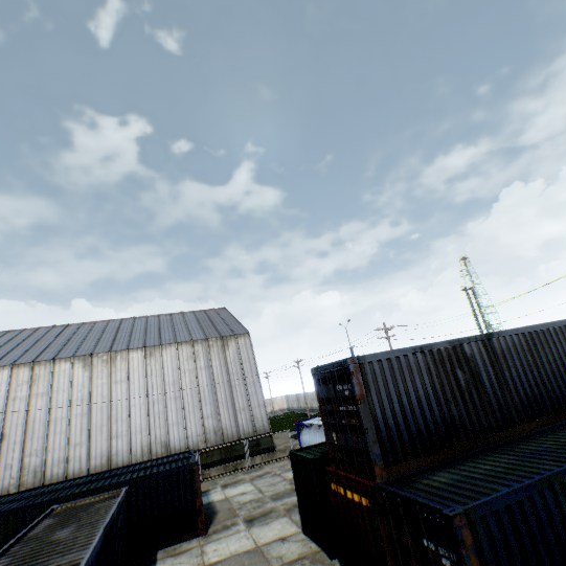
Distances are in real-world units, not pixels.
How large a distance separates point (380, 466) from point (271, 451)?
2312 cm

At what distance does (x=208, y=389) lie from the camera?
99.3ft

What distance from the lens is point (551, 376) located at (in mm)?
11031

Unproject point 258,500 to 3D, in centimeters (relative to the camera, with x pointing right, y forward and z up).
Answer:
(-135, 1822, -1194)

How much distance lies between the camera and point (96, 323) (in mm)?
39506

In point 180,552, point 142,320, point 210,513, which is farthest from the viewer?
point 142,320

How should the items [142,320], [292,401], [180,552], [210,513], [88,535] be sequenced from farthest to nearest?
[292,401] > [142,320] > [210,513] > [180,552] > [88,535]

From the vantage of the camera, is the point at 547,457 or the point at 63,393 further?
the point at 63,393

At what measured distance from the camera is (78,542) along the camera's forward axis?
8227 millimetres

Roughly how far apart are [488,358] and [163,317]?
3780 cm

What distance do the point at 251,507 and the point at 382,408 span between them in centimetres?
1264

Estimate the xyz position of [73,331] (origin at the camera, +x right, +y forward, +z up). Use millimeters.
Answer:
(-23275, 36673, -5467)

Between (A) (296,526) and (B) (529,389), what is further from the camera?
(A) (296,526)

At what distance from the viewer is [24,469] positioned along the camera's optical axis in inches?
941

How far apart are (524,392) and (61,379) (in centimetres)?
3154

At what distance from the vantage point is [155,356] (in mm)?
30655

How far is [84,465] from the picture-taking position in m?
24.9

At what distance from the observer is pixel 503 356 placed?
10701 millimetres

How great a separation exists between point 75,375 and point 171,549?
63.5ft

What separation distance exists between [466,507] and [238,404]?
26.4 meters

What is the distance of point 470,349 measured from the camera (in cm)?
1038

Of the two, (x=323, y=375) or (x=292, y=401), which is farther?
(x=292, y=401)

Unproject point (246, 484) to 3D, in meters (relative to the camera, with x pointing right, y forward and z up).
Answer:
(-2.44, 21.85, -13.30)
